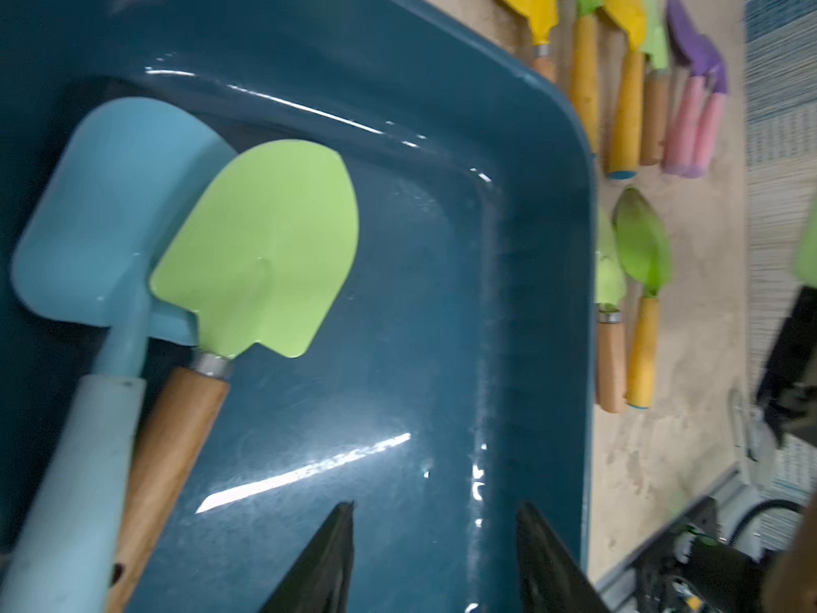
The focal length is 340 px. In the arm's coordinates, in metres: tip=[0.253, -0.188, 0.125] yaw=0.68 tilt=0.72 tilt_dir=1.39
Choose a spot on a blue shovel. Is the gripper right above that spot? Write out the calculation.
Blue shovel: pixel (141, 162)
Spot straight below the gripper: (331, 393)
Error right in the image ≈ -0.073 m
Error up in the image ≈ 0.095 m
Image right, in the arm's axes = (cos(yaw), sin(yaw)) = (cos(0.68), sin(0.68)) = (0.778, 0.629)
Image up, in the arm's axes = (-sin(yaw), cos(yaw)) = (-0.629, 0.778)
Move = error right · image right + error up · image up = -0.073 · (0.778, 0.629) + 0.095 · (-0.629, 0.778) = (-0.117, 0.028) m
Goal = tip + move = (0.253, -0.188) + (-0.117, 0.028) = (0.136, -0.160) m
Length of the move = √((-0.117)² + 0.028²) = 0.120 m
Lined up (within 0.02 m)? 0.120 ≥ 0.02, so no
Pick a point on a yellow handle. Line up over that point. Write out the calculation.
Yellow handle: pixel (641, 373)
Spot straight below the gripper: (331, 393)
Error right in the image ≈ 0.283 m
Error up in the image ≈ -0.024 m, ignoring height (the point only appears above the landing spot because of the viewpoint)
Image right, in the arm's axes = (cos(yaw), sin(yaw)) = (cos(0.68), sin(0.68)) = (0.778, 0.629)
Image up, in the arm's axes = (-sin(yaw), cos(yaw)) = (-0.629, 0.778)
Move = error right · image right + error up · image up = 0.283 · (0.778, 0.629) + (-0.024) · (-0.629, 0.778) = (0.235, 0.159) m
Goal = tip + move = (0.253, -0.188) + (0.235, 0.159) = (0.488, -0.029) m
Length of the move = √(0.235² + 0.159²) = 0.284 m
Lined up before the move (within 0.02 m)? 0.284 ≥ 0.02, so no
